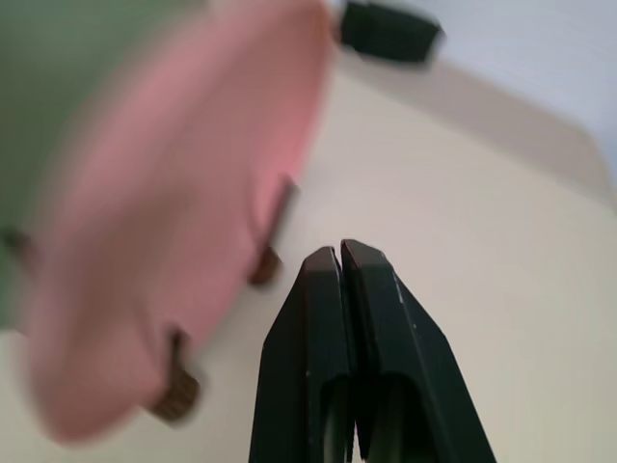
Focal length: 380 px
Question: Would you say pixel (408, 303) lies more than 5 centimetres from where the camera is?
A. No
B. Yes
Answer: B

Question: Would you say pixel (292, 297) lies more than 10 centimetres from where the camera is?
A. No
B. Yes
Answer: A

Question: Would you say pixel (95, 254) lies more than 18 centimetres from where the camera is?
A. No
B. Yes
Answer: A

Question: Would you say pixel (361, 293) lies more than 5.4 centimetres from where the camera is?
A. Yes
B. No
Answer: A

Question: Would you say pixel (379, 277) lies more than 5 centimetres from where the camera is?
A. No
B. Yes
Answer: B

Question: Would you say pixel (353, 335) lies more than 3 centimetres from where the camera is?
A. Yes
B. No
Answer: A

